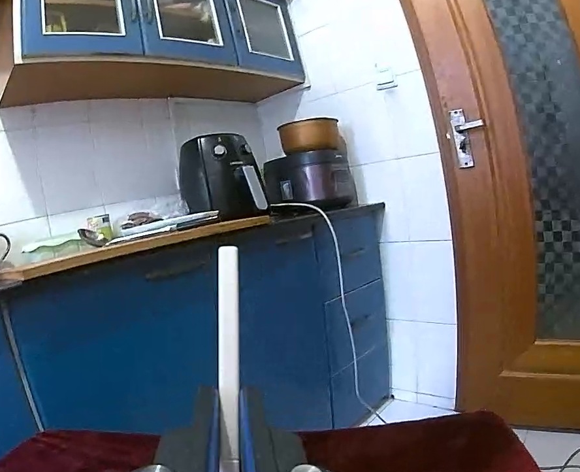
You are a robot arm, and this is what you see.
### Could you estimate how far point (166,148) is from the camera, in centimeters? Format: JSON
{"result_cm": 140.5}

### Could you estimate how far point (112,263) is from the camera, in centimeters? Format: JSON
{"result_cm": 71.5}

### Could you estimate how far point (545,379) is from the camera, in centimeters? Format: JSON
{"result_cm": 103.9}

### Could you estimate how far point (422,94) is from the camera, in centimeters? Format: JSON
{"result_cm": 128.1}

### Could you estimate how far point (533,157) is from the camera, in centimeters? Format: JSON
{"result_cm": 103.1}

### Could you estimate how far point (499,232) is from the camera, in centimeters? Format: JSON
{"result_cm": 111.6}

